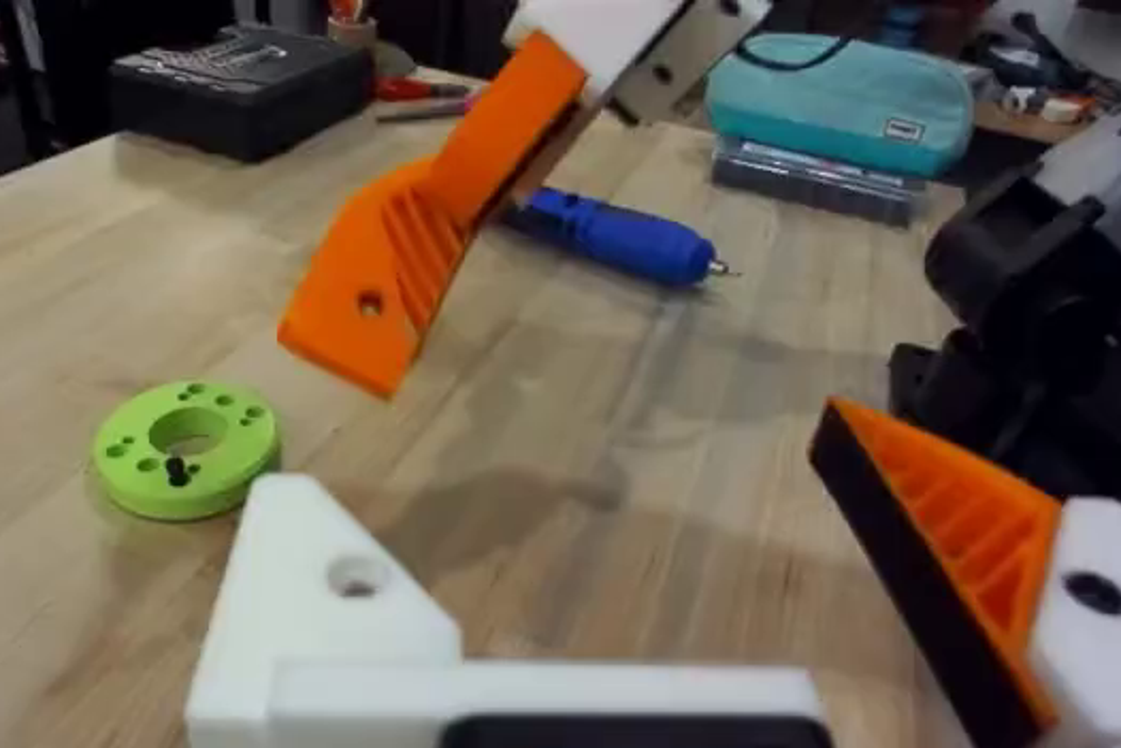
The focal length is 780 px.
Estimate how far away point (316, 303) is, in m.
0.220
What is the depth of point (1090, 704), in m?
0.095
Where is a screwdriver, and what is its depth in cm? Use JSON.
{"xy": [623, 237], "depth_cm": 58.3}
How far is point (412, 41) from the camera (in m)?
1.743
